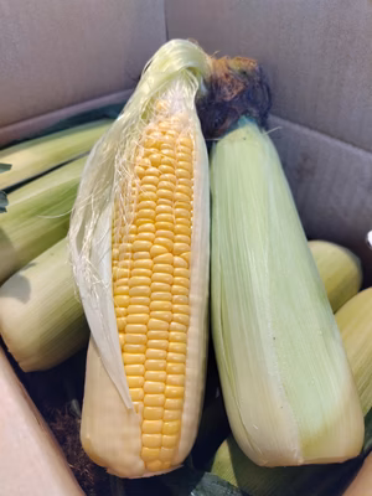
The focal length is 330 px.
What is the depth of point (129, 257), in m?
0.17
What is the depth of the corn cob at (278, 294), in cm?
20.6
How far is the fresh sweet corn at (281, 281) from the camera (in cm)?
20.6
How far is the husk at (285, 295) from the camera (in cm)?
20.6
